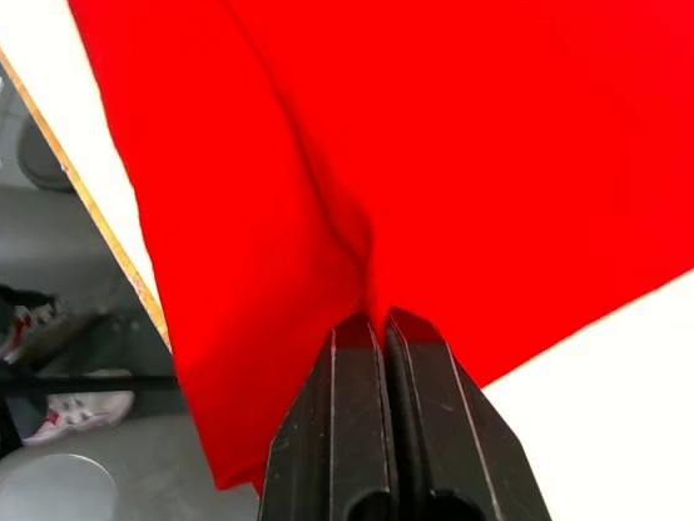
Operator: Please tell me whether pixel (525,262) or pixel (28,49) is farther from the camera.
Robot: pixel (28,49)
Operator: Which is the more distant of pixel (573,312) and pixel (97,59)?
Robot: pixel (97,59)
Operator: Which one is closer to the lens, pixel (165,130) or pixel (70,45), in this image?
Robot: pixel (165,130)
Operator: camera to pixel (132,68) distance pls
Use centimetres.
Robot: 15.8
Operator: Estimate how far pixel (573,312) lies from pixel (97,59) in the physical scene. Use centimetres.
Robot: 16.5
